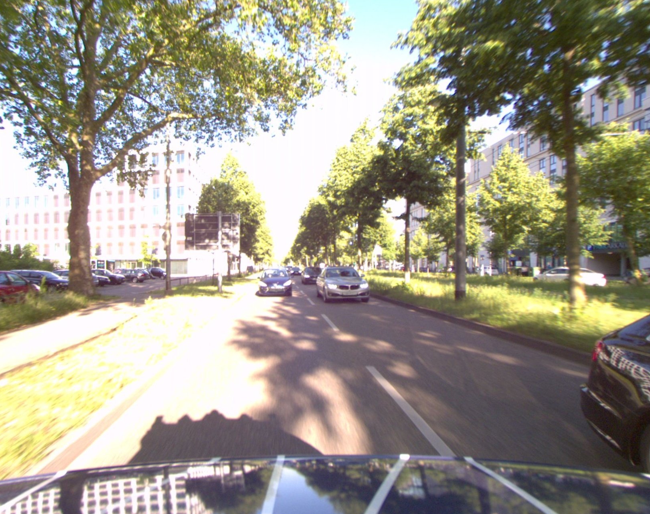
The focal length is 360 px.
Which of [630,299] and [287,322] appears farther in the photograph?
[287,322]

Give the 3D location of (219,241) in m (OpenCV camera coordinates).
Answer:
(-5.95, -0.83, 19.87)

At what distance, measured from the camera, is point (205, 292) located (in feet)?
66.2

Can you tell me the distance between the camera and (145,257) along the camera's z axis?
60.7 m

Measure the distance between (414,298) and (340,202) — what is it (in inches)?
552

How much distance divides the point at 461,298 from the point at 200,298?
10.7m

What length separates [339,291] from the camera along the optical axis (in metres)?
15.5

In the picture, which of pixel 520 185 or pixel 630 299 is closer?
pixel 630 299

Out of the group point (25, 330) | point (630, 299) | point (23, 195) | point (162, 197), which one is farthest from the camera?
point (23, 195)

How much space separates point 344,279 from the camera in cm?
1608

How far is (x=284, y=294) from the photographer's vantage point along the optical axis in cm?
1893

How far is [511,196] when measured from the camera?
91.3ft

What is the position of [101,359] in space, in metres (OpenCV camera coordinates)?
(-3.63, 1.66, 5.46)

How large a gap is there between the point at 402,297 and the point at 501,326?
6275 millimetres

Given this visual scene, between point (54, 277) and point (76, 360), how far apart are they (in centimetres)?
2226

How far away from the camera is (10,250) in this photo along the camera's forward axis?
36.7 meters

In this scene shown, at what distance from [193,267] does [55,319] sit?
2530 inches

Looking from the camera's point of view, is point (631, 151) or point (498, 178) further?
point (498, 178)

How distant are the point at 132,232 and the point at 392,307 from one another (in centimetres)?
6891

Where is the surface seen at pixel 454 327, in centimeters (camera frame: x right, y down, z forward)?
(313, 176, 946)

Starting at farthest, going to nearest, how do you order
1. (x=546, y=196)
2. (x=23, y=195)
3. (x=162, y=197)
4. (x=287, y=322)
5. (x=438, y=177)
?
(x=23, y=195) > (x=162, y=197) > (x=546, y=196) > (x=438, y=177) > (x=287, y=322)

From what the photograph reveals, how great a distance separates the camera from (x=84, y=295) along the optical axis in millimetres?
11409

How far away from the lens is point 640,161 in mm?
18832
